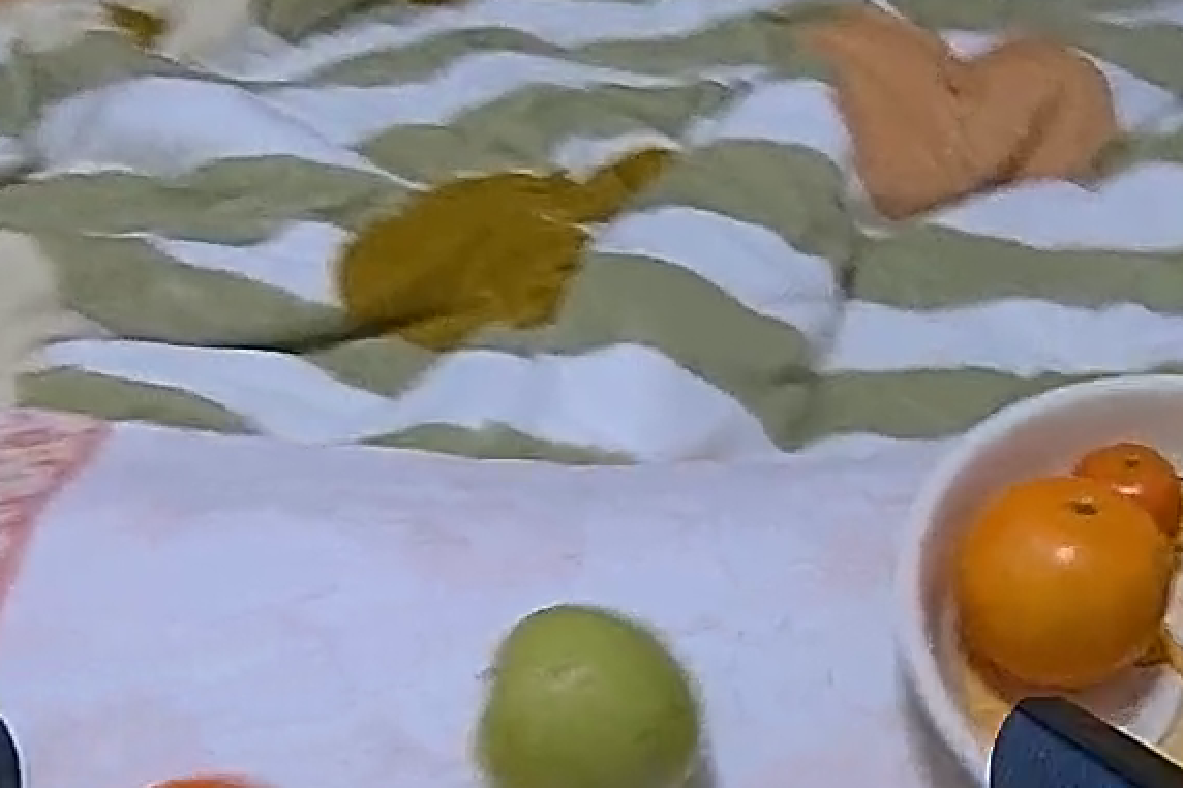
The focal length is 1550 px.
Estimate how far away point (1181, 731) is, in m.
0.382
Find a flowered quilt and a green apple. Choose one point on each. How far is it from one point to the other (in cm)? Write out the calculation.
Flowered quilt: at (296, 135), depth ≈ 98.4 cm
Green apple: at (584, 733), depth ≈ 35.3 cm
Offset in the image plane ≈ 27.9 cm
Depth offset = 98.4 - 35.3 = 63.1 cm
Total distance = √(offset in the image plane² + depth offset²) = √(27.9² + 63.1²) = 69.0 cm
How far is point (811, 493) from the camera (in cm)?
47.9
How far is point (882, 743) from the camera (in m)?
0.393
